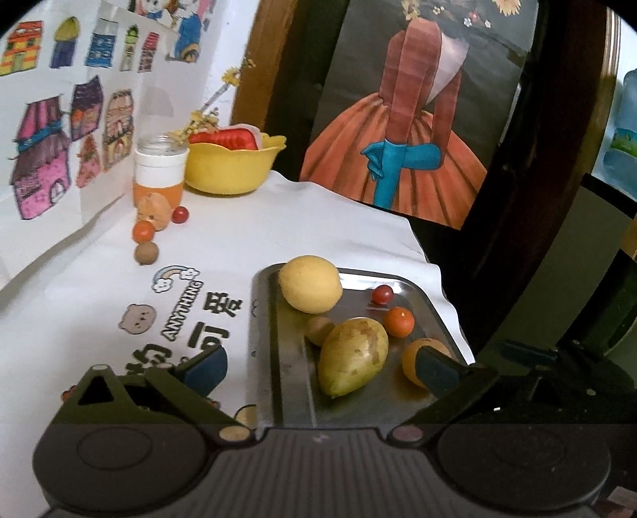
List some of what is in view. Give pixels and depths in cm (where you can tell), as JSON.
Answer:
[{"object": "cherry tomato", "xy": [382, 294], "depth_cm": 33.7}, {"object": "white counter", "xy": [223, 239], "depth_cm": 37.9}, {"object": "round orange fruit", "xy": [410, 360]}, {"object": "small brown fruit", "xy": [319, 330], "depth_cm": 26.4}, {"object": "small orange", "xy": [399, 322], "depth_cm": 29.4}, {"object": "green-yellow mango", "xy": [353, 362], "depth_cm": 21.3}]

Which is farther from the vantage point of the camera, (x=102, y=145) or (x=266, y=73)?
(x=266, y=73)

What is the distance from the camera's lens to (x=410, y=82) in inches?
27.36

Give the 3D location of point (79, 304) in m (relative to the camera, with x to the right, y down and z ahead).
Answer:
(-0.235, 0.027, 0.216)

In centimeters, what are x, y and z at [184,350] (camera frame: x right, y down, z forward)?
(-11.5, 6.2, 22.4)

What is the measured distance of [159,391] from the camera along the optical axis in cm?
7.5

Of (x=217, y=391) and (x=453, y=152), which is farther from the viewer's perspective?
(x=453, y=152)

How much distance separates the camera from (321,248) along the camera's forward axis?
42.6 centimetres

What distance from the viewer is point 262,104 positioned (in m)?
0.550

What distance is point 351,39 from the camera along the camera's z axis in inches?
24.44

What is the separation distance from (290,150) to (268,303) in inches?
26.21

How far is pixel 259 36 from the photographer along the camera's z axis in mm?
457

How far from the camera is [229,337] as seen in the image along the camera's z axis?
0.251m

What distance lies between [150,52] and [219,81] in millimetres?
269

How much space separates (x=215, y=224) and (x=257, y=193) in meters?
0.154

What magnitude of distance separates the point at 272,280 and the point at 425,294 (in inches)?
7.52

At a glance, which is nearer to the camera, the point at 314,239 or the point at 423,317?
the point at 423,317

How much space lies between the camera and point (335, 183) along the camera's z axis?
881mm
